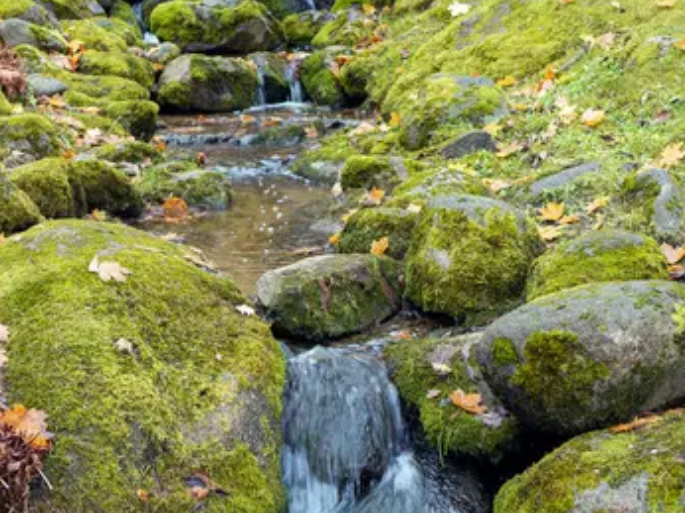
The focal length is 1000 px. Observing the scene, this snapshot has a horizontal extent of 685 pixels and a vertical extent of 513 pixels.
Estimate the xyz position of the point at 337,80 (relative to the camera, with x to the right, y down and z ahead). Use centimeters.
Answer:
(-7, -252, 1438)

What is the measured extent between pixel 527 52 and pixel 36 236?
22.1 ft

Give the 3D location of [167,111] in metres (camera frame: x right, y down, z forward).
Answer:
(-2.60, -2.14, 14.75)

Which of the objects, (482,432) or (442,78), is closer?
(482,432)

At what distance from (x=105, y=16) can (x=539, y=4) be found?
810 cm

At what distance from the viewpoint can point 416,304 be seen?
7.33 metres

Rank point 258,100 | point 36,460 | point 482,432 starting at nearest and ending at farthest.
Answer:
point 36,460 → point 482,432 → point 258,100

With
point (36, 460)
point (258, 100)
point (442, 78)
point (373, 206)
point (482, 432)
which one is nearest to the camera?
point (36, 460)

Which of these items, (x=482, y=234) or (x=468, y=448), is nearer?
(x=468, y=448)

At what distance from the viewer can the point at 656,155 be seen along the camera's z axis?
8278mm

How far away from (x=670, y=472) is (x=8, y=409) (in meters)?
3.43

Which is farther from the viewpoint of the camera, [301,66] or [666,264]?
[301,66]

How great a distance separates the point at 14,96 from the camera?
39.2ft

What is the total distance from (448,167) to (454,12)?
523cm

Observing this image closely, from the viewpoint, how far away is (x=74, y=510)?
504cm

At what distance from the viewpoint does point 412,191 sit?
8.78 m

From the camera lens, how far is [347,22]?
16.2 meters

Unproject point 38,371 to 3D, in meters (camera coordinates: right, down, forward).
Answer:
(-1.67, 0.63, 5.45)

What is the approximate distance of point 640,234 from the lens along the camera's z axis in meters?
6.72

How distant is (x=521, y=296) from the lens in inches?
277

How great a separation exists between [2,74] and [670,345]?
909 centimetres

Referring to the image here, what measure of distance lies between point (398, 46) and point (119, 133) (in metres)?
4.19

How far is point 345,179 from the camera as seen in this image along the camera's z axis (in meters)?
10.3
